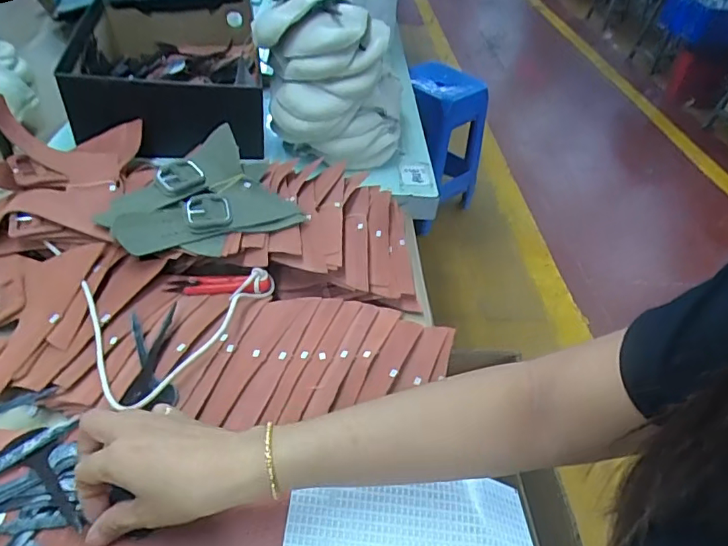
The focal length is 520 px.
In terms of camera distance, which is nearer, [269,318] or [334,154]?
[269,318]

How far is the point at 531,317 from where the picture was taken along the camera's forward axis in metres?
1.619

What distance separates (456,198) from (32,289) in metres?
1.591

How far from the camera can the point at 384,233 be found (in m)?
0.622

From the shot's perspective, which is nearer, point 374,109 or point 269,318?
point 269,318

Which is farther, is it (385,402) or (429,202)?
(429,202)

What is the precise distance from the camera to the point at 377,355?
19.51 inches

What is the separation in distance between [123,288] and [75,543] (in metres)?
0.229

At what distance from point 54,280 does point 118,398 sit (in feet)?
0.491

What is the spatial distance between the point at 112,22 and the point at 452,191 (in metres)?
1.284

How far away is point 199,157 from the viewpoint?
58.3cm

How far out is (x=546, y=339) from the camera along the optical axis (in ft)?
5.521

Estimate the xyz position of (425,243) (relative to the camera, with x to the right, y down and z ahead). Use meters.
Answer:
(0.221, -0.104, 1.863)

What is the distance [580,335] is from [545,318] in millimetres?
183

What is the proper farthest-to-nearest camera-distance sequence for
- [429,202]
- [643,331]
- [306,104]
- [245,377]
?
[429,202], [306,104], [245,377], [643,331]

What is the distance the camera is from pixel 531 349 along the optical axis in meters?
1.659

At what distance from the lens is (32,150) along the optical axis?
553 mm

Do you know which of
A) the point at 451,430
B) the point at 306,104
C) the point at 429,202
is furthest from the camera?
the point at 429,202

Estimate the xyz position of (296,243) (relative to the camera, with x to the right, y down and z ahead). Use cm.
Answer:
(-7.0, -3.0, 54.1)

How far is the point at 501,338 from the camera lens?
1602mm

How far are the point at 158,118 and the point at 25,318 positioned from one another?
11.61 inches

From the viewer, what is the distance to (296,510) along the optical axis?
40.5 cm

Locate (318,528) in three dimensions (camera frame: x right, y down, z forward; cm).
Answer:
(-3.5, 19.4, 40.0)
